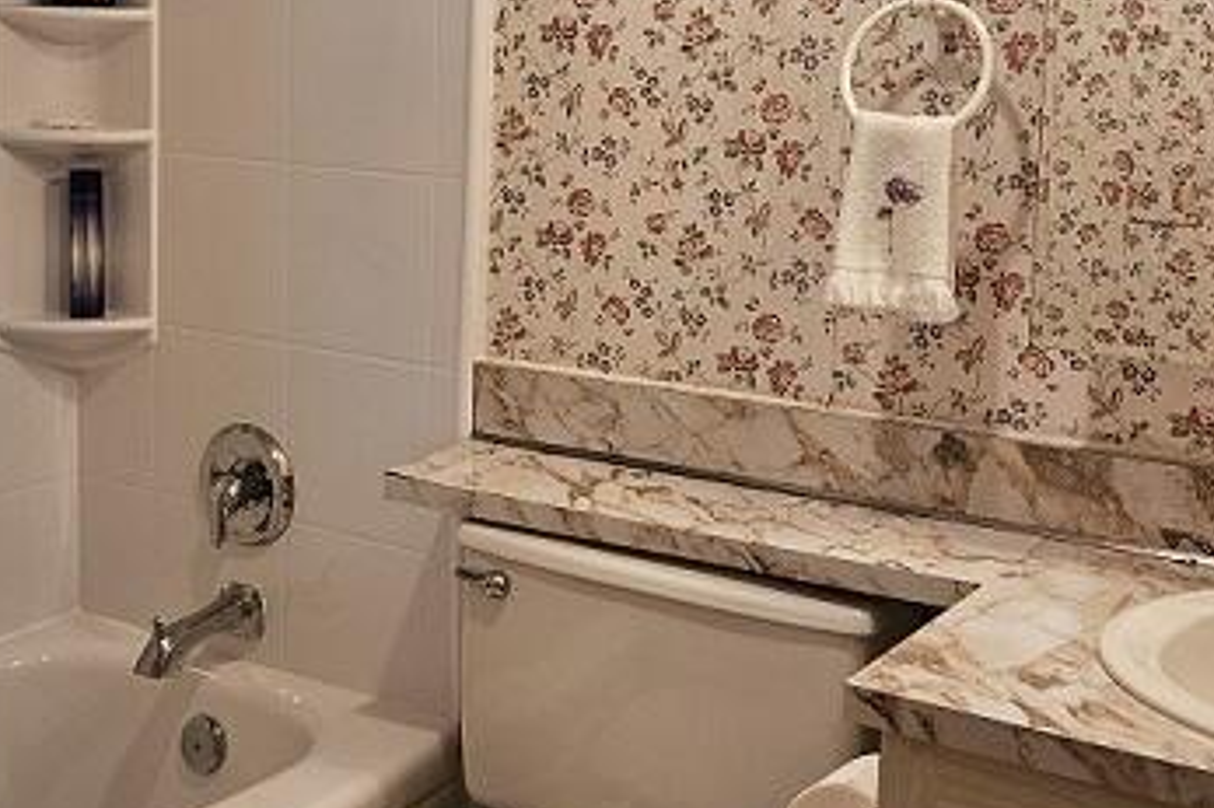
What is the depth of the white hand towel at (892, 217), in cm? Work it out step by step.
Opposite edges: (916, 114), (904, 322)
Physical span ≈ 22.8 cm
Span in the image = √((916 − 904)² + (322 − 114)²) = 208 px
Focal length ≈ 1860 px
Depth = focal length × physical span ÷ span in the image = 1860 × 22.8 ÷ 208 = 203.9 cm
